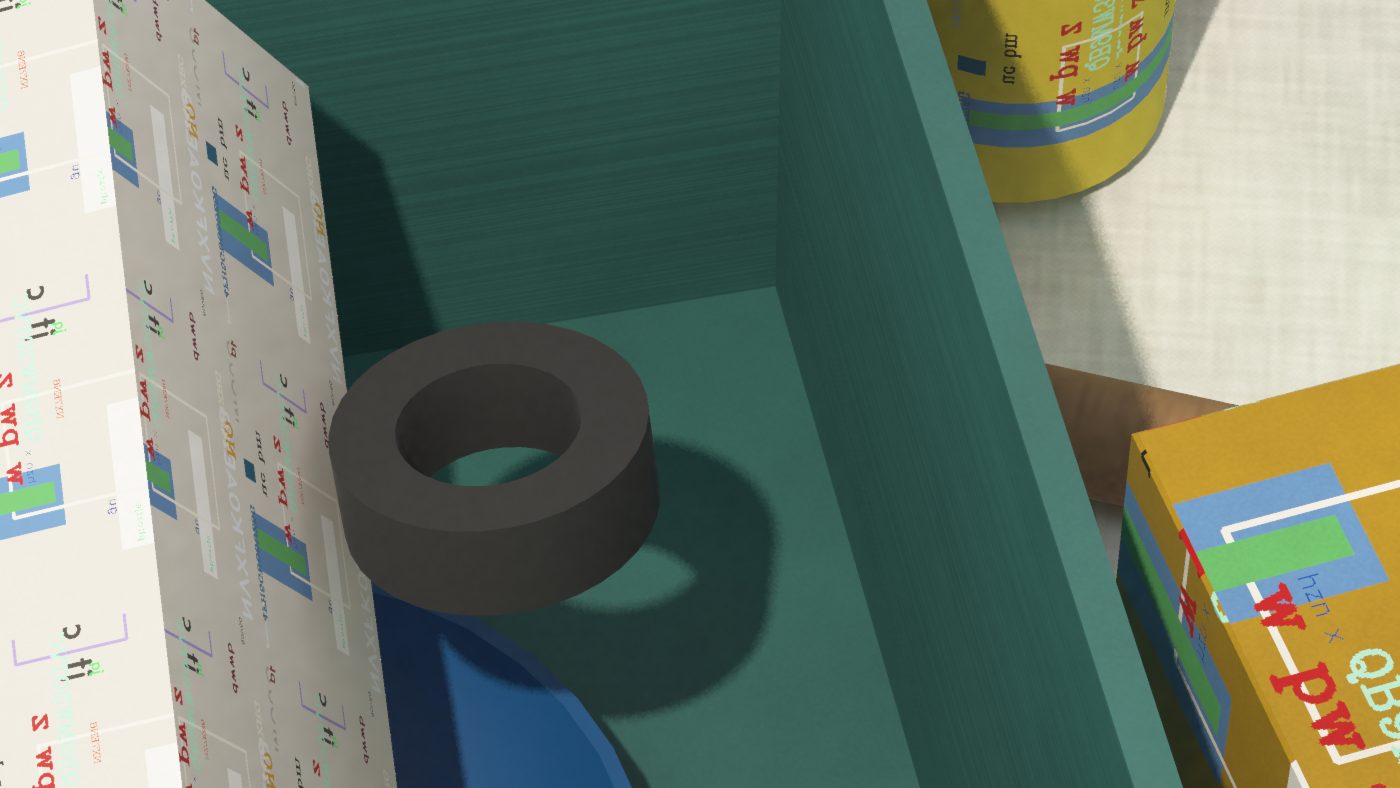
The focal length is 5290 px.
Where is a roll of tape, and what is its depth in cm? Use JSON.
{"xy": [509, 523], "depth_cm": 87.9}
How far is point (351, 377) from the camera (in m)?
1.074
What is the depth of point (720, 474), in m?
1.058
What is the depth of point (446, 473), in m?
1.059
